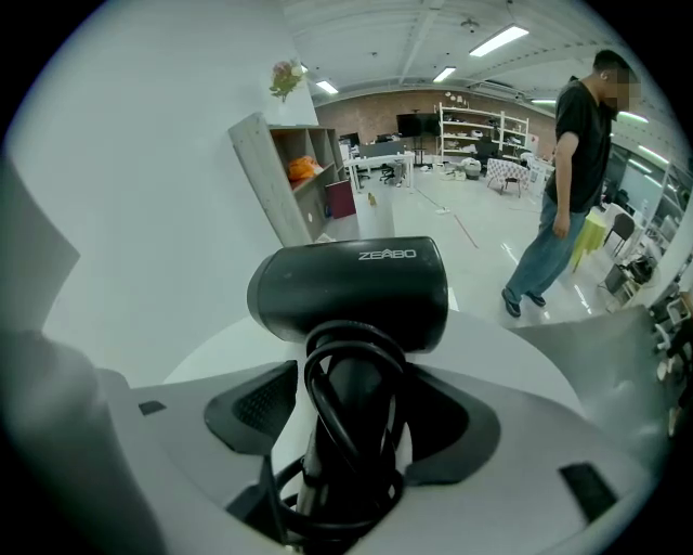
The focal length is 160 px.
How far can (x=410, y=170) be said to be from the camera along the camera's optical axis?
2691 millimetres

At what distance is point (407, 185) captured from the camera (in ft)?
10.125

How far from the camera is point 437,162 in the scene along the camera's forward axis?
3.609 metres

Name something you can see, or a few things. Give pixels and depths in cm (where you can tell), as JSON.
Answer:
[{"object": "black hair dryer", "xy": [352, 287], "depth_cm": 8.6}, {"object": "person", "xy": [562, 183]}, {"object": "round white table", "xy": [216, 357]}]

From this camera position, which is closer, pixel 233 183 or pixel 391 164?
pixel 233 183

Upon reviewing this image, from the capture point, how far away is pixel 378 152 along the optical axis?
7.761 ft

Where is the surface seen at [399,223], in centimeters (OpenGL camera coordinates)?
(72.2, 78.5, -215.7)

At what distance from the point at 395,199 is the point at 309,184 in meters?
2.358

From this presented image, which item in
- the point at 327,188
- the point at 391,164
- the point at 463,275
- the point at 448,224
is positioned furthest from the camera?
the point at 391,164

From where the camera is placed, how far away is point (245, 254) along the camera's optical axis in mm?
471

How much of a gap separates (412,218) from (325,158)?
1716mm

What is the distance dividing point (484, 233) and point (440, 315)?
2.392 meters

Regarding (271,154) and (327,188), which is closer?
(271,154)

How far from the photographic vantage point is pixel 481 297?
3.831 ft

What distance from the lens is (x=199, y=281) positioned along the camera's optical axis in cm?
32.8

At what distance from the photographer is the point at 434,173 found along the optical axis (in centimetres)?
347.1

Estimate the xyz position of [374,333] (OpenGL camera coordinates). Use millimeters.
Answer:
(15, -29, -86)

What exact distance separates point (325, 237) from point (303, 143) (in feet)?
1.431
